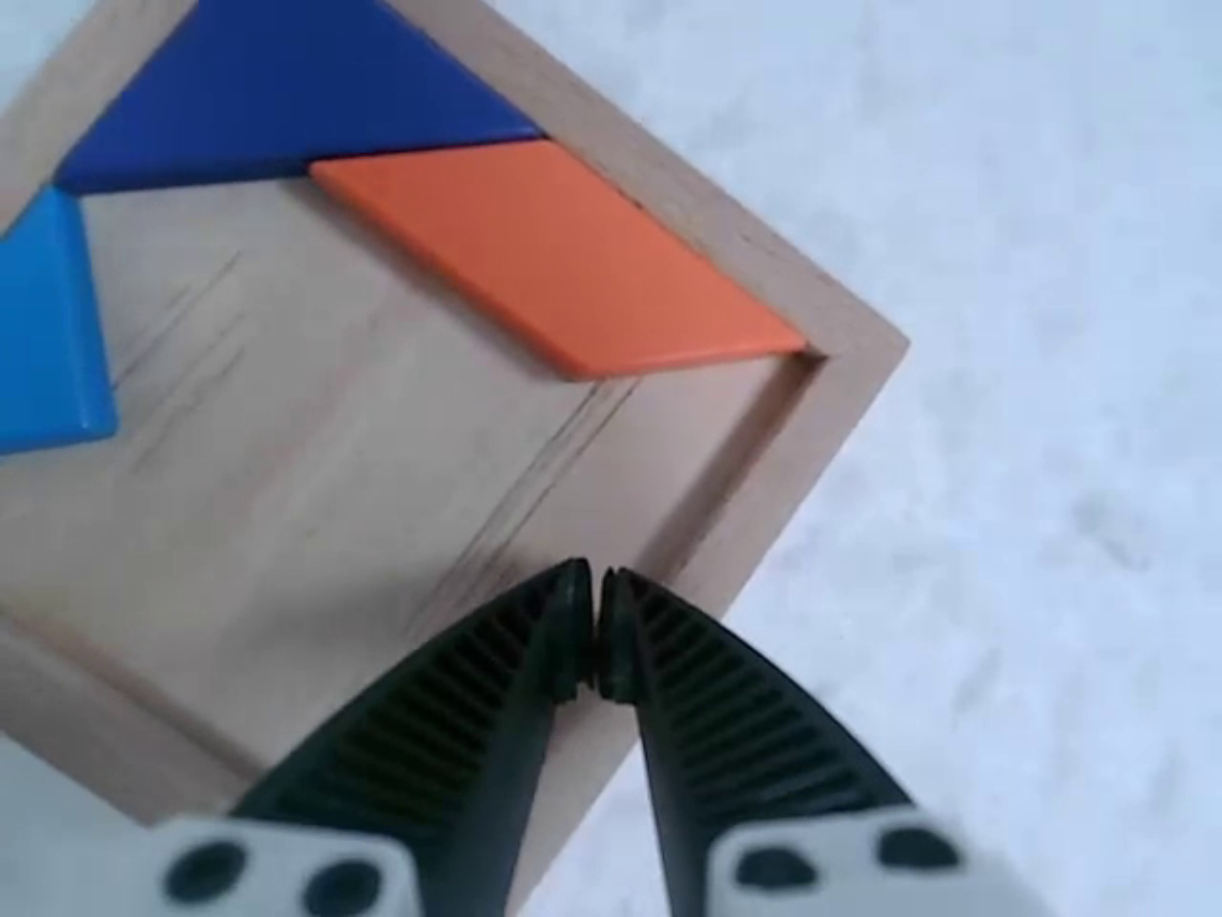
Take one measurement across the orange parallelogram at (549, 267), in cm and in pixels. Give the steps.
Physical span: about 2.6 cm
Edges: (504, 328), (611, 186)
Span in the image = sqrt((611 - 504)^2 + (328 - 186)^2) = 178 px
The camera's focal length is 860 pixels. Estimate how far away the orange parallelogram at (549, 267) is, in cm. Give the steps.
Distance from the camera = focal length * physical span / span in the image = 860 * 2.6 / 178 = 12.6 cm
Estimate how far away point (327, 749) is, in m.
0.088
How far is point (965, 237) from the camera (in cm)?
14.0
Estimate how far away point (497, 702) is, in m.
0.098
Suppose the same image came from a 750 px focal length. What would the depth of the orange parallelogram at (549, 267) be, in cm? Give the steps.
Distance from the camera = focal length * physical span / span in the image = 750 * 2.6 / 178 = 11.0 cm
